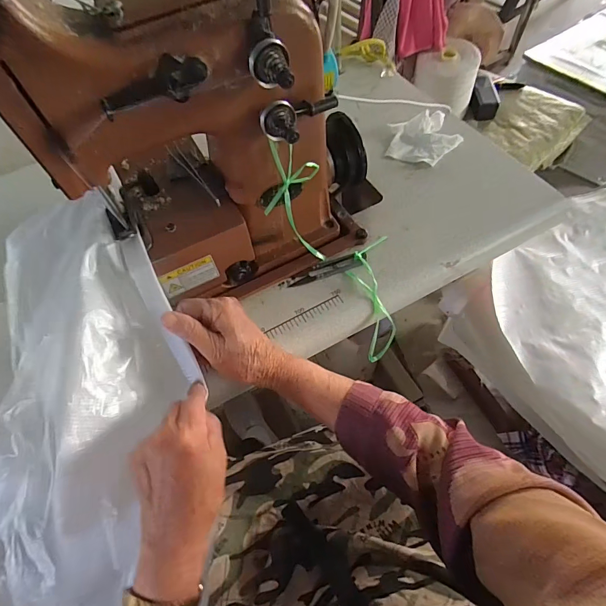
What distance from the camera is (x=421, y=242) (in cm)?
48.5

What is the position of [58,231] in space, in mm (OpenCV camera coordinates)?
(-266, -77, 407)

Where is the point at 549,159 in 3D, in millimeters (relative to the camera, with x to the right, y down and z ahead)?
(659, -384, 999)

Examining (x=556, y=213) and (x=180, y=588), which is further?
(x=556, y=213)

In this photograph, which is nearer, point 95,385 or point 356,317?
point 95,385

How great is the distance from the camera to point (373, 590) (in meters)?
0.39

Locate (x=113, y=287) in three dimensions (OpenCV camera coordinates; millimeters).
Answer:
(-186, -15, 367)

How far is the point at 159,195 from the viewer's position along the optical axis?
0.42 metres

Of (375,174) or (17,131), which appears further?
(375,174)

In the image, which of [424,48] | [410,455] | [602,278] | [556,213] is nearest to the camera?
[410,455]

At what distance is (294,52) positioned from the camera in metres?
0.31

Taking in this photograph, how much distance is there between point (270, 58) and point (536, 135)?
1.00m

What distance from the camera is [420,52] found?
38.34 inches

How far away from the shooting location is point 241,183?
1.268 ft

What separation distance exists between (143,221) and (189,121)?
12.5 centimetres

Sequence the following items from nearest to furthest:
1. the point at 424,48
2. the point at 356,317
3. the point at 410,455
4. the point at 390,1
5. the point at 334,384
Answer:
the point at 410,455
the point at 334,384
the point at 356,317
the point at 390,1
the point at 424,48

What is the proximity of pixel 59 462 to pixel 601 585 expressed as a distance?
1.232 feet

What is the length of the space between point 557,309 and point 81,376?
660mm

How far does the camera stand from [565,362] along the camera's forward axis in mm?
544

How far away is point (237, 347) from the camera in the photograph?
353 millimetres

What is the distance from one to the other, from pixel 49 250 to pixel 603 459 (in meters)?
0.70

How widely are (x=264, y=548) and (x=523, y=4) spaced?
243.1 centimetres

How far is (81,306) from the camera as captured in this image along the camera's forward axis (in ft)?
1.15
